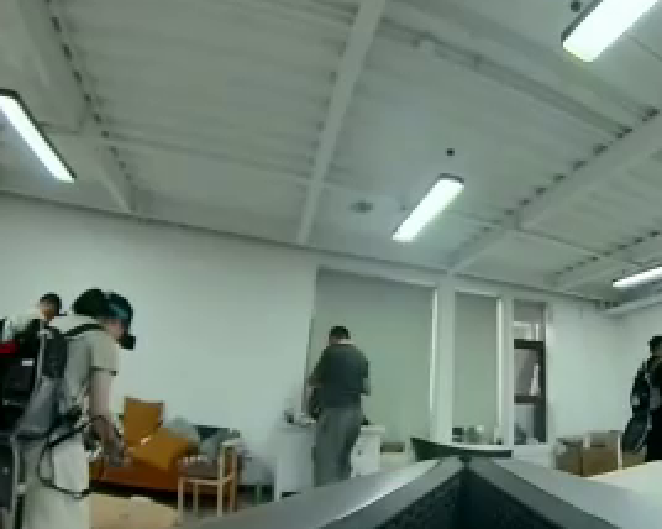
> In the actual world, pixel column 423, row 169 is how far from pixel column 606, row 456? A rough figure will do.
About 13 ft.
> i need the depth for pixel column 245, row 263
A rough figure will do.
The depth is 14 ft.
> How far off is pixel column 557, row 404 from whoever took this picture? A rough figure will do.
It's roughly 14 ft from the lens.
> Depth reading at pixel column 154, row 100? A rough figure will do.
Somewhere near 9 ft.
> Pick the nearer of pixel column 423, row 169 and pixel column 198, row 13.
pixel column 198, row 13
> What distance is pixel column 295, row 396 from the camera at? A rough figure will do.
Maybe 13 ft.
